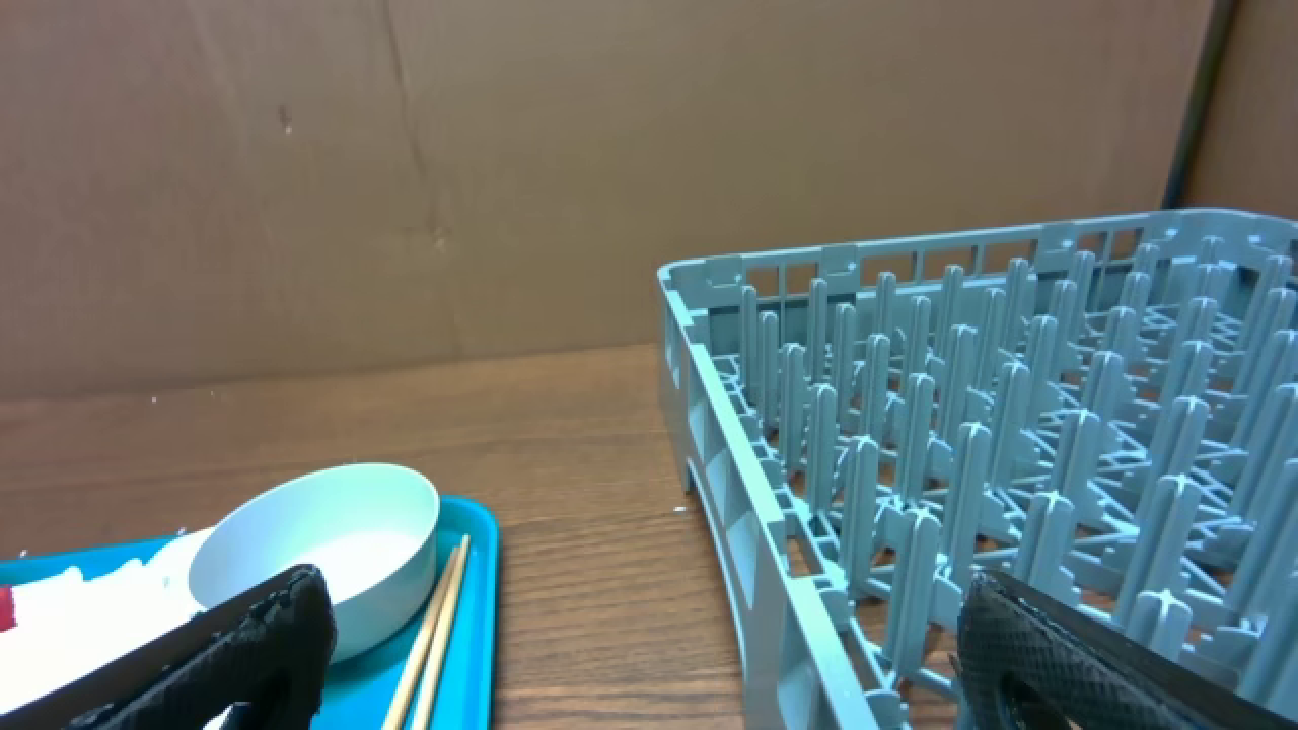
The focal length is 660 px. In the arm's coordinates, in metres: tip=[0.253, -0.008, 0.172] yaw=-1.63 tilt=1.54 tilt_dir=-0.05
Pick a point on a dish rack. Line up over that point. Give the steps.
Dish rack: at (962, 402)
Where the gripper would land: below the picture
Offset right in the picture: about 0.178 m
Offset up in the picture: about 0.274 m
Picture right, in the arm's axes = (cos(yaw), sin(yaw)) = (cos(-1.63), sin(-1.63)) = (-0.059, -0.998)
Picture up, in the arm's axes = (-sin(yaw), cos(yaw)) = (0.998, -0.059)
Move = offset right * picture right + offset up * picture up = 0.178 * (-0.059, -0.998) + 0.274 * (0.998, -0.059) = (0.263, -0.194) m
New position = tip + move = (0.253, -0.008) + (0.263, -0.194) = (0.516, -0.202) m
Length of the move = sqrt(0.263^2 + (-0.194)^2) = 0.327 m
Lined up before moving (within 0.02 m)? 0.327 >= 0.02, so no
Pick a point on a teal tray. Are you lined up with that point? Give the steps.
Teal tray: at (362, 678)
Where the gripper would land: below the picture
Offset right in the picture: about -0.148 m
Offset up in the picture: about 0.138 m
Picture right, in the arm's axes = (cos(yaw), sin(yaw)) = (cos(-1.63), sin(-1.63)) = (-0.059, -0.998)
Picture up, in the arm's axes = (-sin(yaw), cos(yaw)) = (0.998, -0.059)
Move = offset right * picture right + offset up * picture up = -0.148 * (-0.059, -0.998) + 0.138 * (0.998, -0.059) = (0.146, 0.140) m
New position = tip + move = (0.253, -0.008) + (0.146, 0.140) = (0.399, 0.132) m
Length of the move = sqrt(0.146^2 + 0.140^2) = 0.202 m
Lined up (within 0.02 m)? 0.202 >= 0.02, so no
